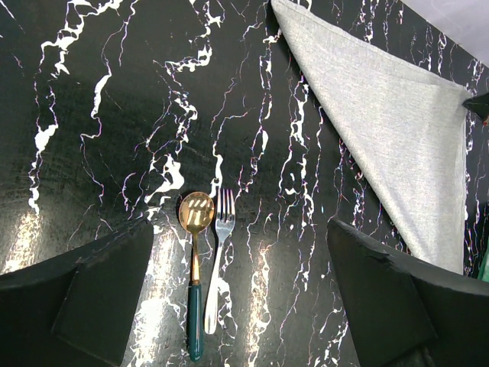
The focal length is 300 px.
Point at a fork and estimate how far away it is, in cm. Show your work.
Position in the image: (225, 213)
Edge pixels: (212, 333), (228, 189)
Size in the image = √((228 - 212)² + (333 - 189)²) = 145 px
True size ≈ 16.8 cm
Distance from the camera = focal length × true size / size in the image = 300 × 16.8 / 145 = 34.8 cm
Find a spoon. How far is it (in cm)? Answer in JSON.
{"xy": [195, 213], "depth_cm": 32.1}
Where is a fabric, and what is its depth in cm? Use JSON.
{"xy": [398, 115], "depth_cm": 51.6}
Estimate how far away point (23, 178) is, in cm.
26.6
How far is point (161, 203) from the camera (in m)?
0.32
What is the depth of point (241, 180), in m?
0.37
